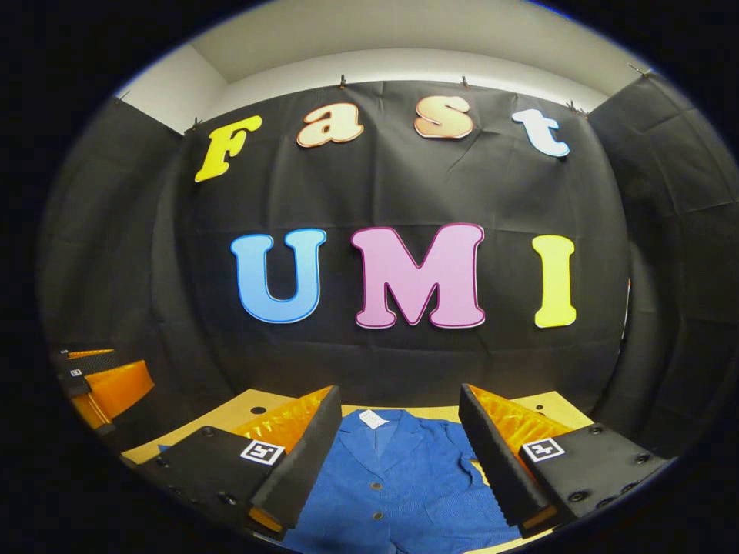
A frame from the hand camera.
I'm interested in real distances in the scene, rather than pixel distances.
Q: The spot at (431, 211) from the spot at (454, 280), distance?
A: Approx. 23.8 cm.
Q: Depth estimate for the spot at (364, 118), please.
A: Approx. 71.4 cm.
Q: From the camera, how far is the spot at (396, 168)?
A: Approx. 69.9 cm.
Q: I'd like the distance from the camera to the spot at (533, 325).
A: Approx. 62.2 cm.
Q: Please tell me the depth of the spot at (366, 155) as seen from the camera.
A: Approx. 71.3 cm.
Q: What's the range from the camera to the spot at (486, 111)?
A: Approx. 64.5 cm.
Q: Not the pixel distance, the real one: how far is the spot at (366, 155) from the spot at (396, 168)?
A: Approx. 11.7 cm.
